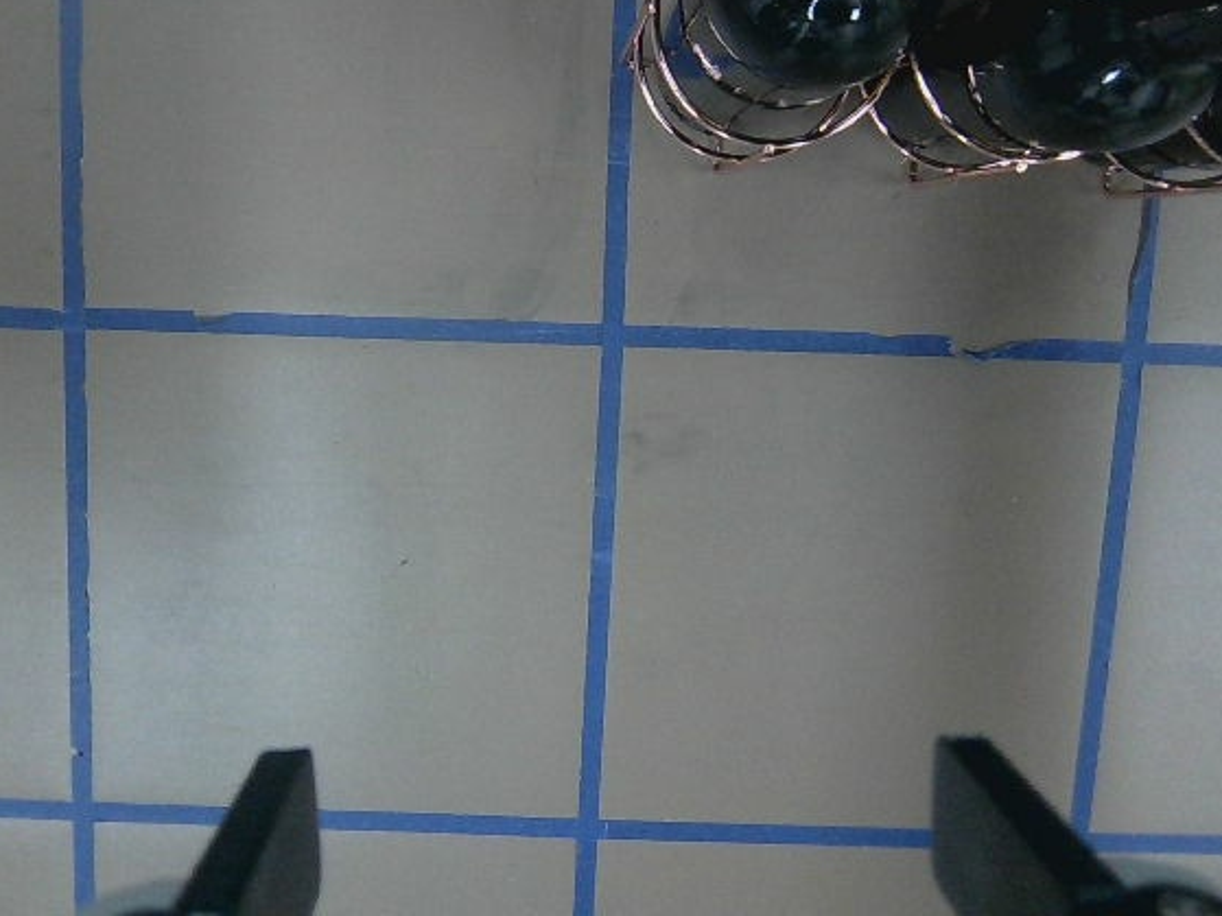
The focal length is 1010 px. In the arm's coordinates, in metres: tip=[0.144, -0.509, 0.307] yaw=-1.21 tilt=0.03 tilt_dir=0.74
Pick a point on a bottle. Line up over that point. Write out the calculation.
Bottle: pixel (1089, 47)
Spot straight below the gripper: (578, 472)
Offset right in the picture ≈ 0.141 m
Offset up in the picture ≈ 0.144 m
Picture right, in the arm's axes = (cos(yaw), sin(yaw)) = (cos(-1.21), sin(-1.21)) = (0.353, -0.936)
Picture up, in the arm's axes = (-sin(yaw), cos(yaw)) = (0.936, 0.353)
Move = offset right × picture right + offset up × picture up = 0.141 × (0.353, -0.936) + 0.144 × (0.936, 0.353) = (0.185, -0.081) m
Goal = tip + move = (0.144, -0.509) + (0.185, -0.081) = (0.329, -0.590) m
Distance to move = √(0.185² + (-0.081)²) = 0.202 m
Lined up before the move (within 0.02 m)? 0.202 ≥ 0.02, so no
